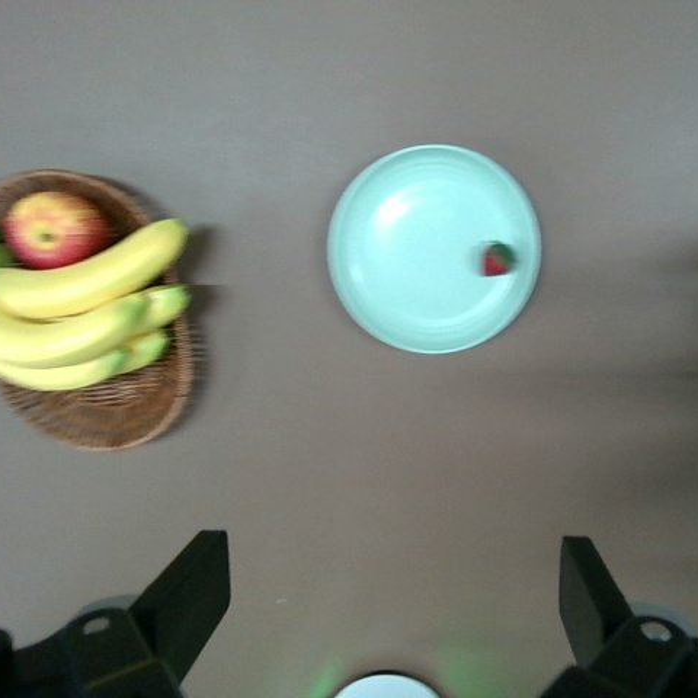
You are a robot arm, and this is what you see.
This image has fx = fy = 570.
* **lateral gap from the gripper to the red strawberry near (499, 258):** Right by 8 centimeters
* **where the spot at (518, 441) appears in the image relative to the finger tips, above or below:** Above
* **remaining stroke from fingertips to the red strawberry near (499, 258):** 39 centimeters
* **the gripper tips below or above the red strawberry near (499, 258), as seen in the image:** Below
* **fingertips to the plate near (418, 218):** 43 centimeters
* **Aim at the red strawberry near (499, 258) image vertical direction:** Up
